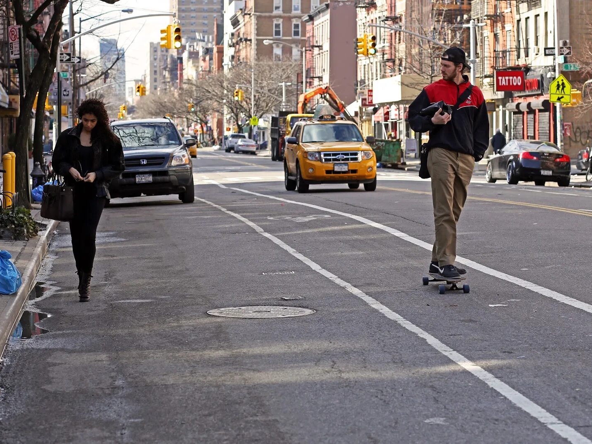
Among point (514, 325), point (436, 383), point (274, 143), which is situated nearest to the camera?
point (436, 383)

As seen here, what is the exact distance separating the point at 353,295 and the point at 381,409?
4.24 meters

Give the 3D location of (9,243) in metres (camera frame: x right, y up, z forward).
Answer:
(-3.67, -0.28, 14.51)

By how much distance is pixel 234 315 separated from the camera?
922cm

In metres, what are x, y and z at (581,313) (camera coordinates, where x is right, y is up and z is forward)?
(2.23, -0.71, 8.89)

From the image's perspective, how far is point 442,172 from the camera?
10.1 metres

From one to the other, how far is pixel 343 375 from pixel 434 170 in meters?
3.78

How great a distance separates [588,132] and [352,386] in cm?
5204

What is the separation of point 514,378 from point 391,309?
2.71 m

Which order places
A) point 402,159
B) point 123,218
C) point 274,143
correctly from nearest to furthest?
1. point 123,218
2. point 402,159
3. point 274,143

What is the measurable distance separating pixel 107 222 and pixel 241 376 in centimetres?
1337

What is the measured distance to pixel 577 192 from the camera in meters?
30.1

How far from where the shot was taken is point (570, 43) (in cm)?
5623

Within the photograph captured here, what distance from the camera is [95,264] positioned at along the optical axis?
1331 cm

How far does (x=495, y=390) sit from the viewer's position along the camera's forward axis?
20.8 feet

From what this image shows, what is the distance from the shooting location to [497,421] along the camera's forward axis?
568cm

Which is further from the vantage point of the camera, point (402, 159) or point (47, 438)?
point (402, 159)

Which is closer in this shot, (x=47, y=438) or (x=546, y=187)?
(x=47, y=438)

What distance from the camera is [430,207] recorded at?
2113cm

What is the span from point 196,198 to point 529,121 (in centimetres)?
3684

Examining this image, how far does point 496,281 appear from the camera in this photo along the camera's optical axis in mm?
10847

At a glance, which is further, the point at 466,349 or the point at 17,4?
the point at 17,4

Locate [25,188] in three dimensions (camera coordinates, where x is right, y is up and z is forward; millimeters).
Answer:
(-5011, 624, 20937)
